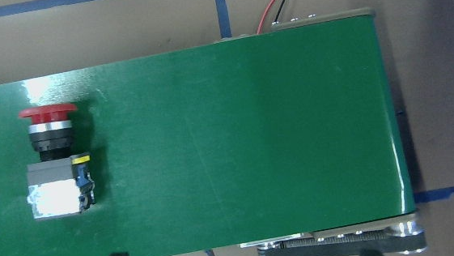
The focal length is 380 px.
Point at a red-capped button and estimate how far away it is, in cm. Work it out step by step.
Position in the image: (48, 113)
Edge pixels: (22, 117), (76, 110)
Span in the image = √((76 − 22)² + (117 − 110)²) = 54 px
True span ≈ 3.9 cm
Depth = focal length × true span / span in the image = 380 × 3.9 / 54 = 27.4 cm
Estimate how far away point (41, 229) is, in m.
0.28
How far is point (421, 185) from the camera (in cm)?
34.4
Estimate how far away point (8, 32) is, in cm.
36.8
